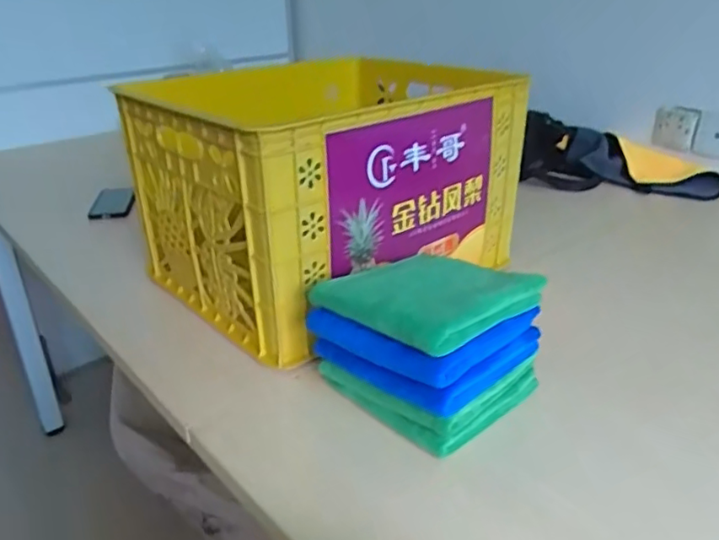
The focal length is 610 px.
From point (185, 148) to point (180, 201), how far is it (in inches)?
3.23

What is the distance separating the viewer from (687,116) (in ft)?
4.78

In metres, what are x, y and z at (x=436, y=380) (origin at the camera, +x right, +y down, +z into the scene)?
(0.067, 0.096, 0.531)

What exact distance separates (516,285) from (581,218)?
0.78 m

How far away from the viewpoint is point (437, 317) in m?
0.53

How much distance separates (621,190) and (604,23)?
1.420ft

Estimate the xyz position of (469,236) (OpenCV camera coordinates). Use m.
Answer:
(0.162, -0.049, 0.904)

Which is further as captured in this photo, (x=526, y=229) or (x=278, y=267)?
(x=526, y=229)

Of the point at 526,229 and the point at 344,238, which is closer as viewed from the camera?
the point at 344,238

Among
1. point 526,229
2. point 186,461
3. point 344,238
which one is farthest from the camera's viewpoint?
point 186,461

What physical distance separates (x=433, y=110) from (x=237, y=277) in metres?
0.32

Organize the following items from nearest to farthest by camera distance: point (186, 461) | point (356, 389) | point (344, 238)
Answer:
point (356, 389) < point (344, 238) < point (186, 461)

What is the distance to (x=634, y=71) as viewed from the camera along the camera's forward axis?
1.61 meters

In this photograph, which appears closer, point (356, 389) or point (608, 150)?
point (356, 389)

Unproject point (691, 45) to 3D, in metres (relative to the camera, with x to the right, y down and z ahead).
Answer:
(0.833, -0.561, 1.540)

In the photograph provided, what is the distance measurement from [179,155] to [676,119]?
125.3 cm

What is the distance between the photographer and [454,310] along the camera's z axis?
539 millimetres

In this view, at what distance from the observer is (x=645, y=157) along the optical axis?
1450 millimetres

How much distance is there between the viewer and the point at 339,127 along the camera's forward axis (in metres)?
0.67

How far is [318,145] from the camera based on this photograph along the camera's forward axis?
649 millimetres

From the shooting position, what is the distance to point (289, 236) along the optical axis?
655mm

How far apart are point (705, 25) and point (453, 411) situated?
4.516ft

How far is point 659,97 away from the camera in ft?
5.37
